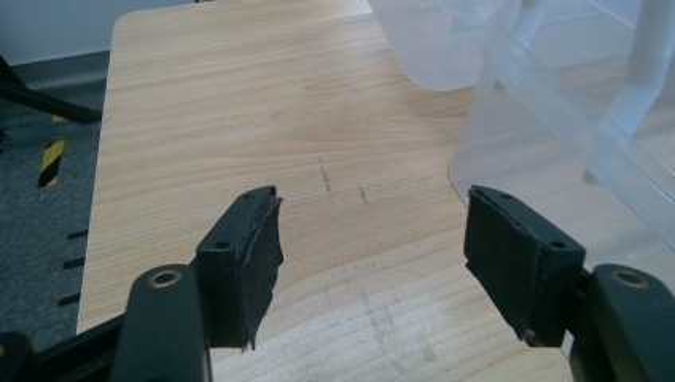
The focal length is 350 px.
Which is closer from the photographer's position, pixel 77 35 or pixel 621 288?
pixel 621 288

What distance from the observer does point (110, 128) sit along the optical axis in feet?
0.864

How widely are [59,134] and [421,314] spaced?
1.290 m

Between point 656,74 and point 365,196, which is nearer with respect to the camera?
point 656,74

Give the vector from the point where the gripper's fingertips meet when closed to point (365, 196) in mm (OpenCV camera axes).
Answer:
(8, -3, 114)

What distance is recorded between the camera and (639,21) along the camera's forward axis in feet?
0.366

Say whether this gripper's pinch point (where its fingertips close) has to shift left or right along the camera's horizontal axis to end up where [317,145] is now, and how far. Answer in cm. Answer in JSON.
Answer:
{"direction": "left", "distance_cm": 2.5}

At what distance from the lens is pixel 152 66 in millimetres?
310

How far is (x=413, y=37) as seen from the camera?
260mm

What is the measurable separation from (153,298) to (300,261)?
0.465 ft

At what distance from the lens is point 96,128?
1.090 meters

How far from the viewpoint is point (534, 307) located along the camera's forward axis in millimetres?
73

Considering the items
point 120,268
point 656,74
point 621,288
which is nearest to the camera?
point 621,288

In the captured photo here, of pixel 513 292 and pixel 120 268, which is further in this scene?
pixel 120 268

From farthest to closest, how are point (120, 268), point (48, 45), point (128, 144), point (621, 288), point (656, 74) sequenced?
point (48, 45) → point (128, 144) → point (120, 268) → point (656, 74) → point (621, 288)

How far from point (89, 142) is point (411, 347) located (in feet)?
3.974

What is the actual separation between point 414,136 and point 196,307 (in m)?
0.226

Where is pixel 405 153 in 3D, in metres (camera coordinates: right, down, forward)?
(0.048, -0.027, 0.250)

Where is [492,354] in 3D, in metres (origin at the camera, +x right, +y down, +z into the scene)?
(0.077, 0.081, 0.171)

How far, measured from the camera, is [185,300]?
60 millimetres

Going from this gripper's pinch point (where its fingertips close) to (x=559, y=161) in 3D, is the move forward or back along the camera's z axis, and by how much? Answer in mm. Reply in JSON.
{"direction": "forward", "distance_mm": 34}

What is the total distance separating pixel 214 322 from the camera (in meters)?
0.072

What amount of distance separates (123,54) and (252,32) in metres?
0.121

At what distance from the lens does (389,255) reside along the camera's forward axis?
0.203m

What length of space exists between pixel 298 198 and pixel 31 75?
4.788 ft

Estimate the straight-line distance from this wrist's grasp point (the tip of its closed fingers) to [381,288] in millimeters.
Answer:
91

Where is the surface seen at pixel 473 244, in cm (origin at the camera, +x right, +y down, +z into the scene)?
(3.8, 1.5, 9.8)
